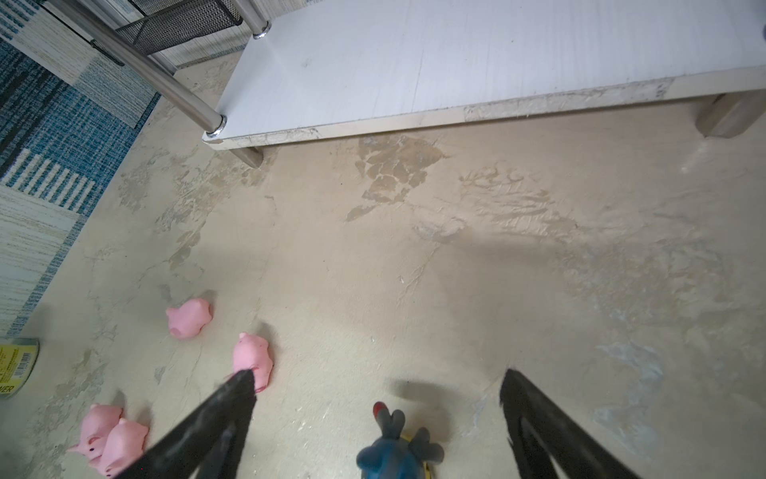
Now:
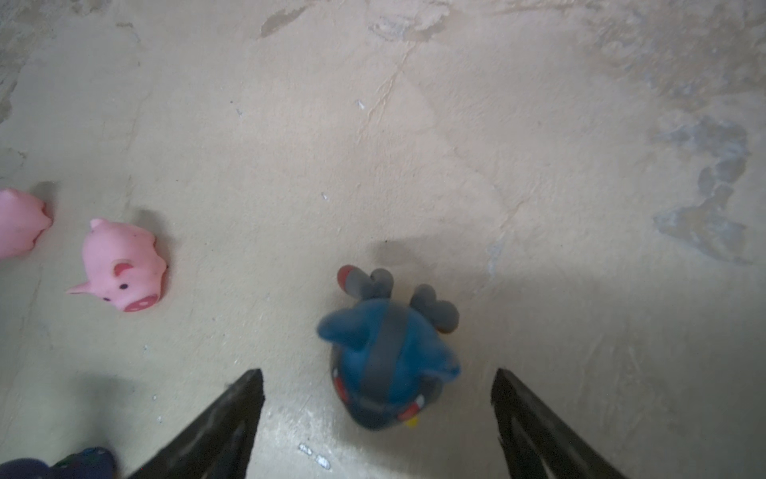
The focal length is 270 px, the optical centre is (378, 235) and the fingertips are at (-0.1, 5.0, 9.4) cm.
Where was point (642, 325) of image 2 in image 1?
out of view
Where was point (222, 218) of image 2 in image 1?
[309, 340]
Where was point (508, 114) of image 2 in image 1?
[496, 307]
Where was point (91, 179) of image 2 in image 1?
[237, 294]
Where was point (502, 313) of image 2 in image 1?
[478, 455]
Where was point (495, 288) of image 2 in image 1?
[476, 436]
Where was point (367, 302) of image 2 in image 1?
[384, 440]
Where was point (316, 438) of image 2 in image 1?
out of view
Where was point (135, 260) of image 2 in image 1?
[259, 363]
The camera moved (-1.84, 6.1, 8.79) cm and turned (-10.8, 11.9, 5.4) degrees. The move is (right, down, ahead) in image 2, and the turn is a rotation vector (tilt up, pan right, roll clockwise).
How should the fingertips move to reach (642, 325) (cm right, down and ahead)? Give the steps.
Same point in image 1: out of view, so can't triangulate
Estimated depth ≈ 10.9 cm
Right of the camera ≈ 10.7 cm
Down from the camera ≈ 3.4 cm
Offset = (right, down, depth) − fingertips = (10.7, 3.4, 10.9) − (-0.1, 5.0, 9.4) = (10.8, -1.6, 1.5) cm
Between the fingers? no
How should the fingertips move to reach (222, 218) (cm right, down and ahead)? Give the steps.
Same point in image 1: (309, 340)
Lens distortion: small, but non-square pixels can throw off triangulation
Estimated depth ≈ 15.7 cm
Right of the camera = (x − centre x) × depth ÷ focal length = (222 − 378) × 15.7 ÷ 270 = -9.1 cm
Down from the camera = (y − centre y) × depth ÷ focal length = (218 − 235) × 15.7 ÷ 270 = -1.0 cm
Offset = (right, down, depth) − fingertips = (-9.1, -1.0, 15.7) − (-0.1, 5.0, 9.4) = (-9.0, -6.0, 6.3) cm
Between the fingers? no
